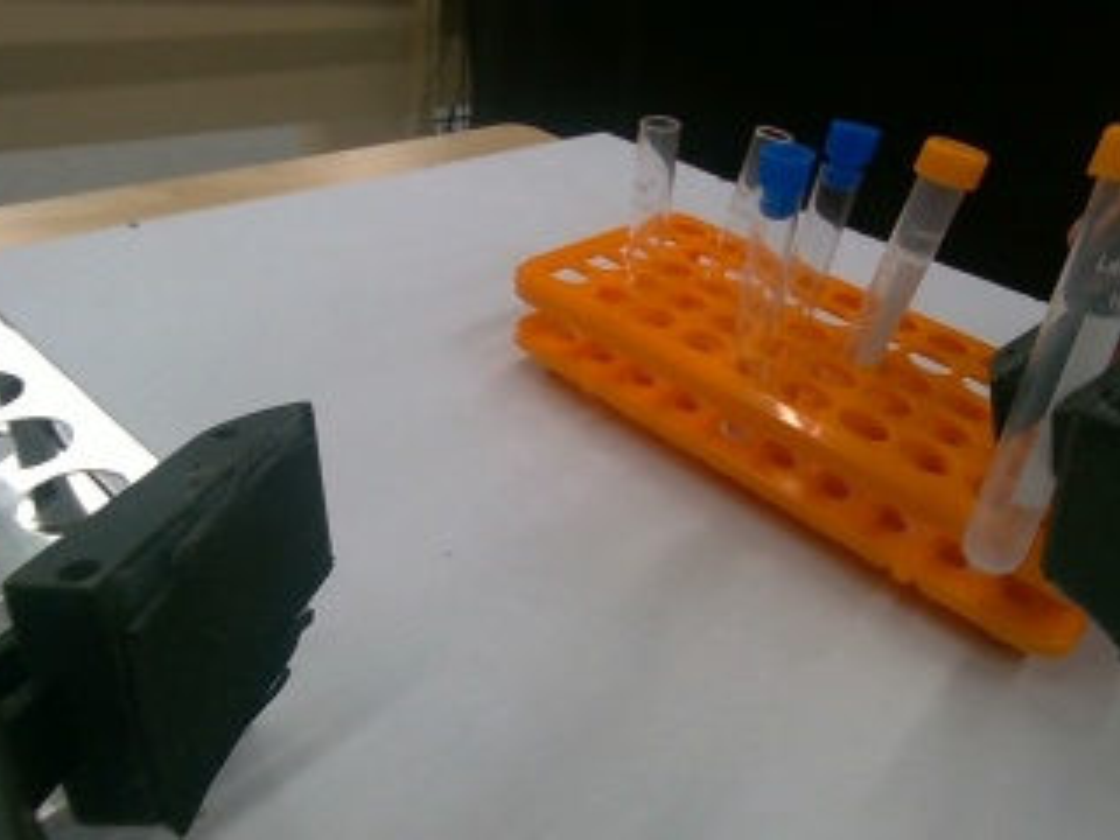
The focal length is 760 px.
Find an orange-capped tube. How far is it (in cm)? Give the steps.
Position in the image: (953, 162)
Edge pixels: (870, 365), (958, 144)
Apparent size = √((958 - 870)² + (365 - 144)²) = 238 px
Actual size ≈ 8.2 cm
Distance from the camera = focal length · actual size / apparent size = 760 · 8.2 / 238 = 26.2 cm
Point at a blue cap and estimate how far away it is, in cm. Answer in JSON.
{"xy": [789, 159], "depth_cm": 22.9}
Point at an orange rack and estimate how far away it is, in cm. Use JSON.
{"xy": [859, 453], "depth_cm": 24.6}
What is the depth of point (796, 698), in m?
0.22
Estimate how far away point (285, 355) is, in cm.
32.4
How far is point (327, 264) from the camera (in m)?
0.40
